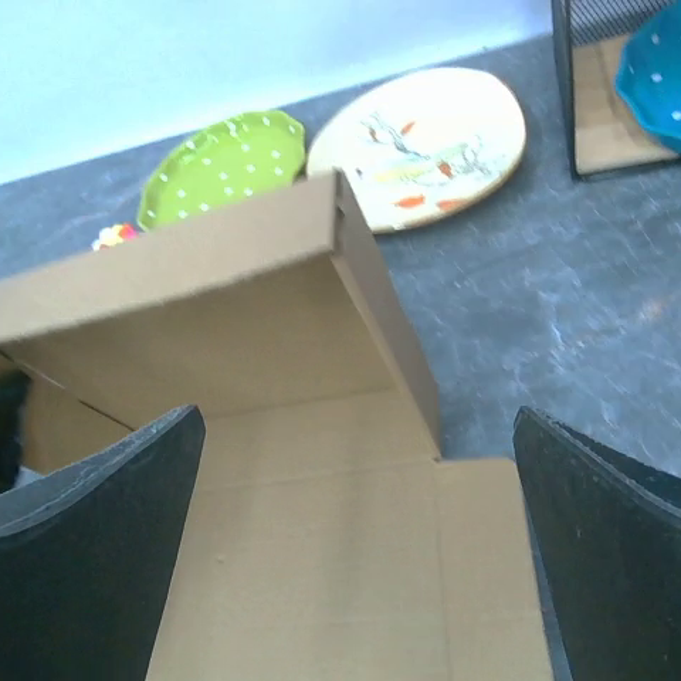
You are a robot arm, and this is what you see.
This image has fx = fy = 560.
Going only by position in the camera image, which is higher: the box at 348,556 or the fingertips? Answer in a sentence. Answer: The fingertips are higher in the camera image.
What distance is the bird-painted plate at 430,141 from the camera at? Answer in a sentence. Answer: I'd say 504mm.
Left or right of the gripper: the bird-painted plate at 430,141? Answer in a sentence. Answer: The answer is right.
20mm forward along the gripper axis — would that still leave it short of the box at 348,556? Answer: yes
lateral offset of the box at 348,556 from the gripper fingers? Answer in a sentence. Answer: That's 7mm to the left.
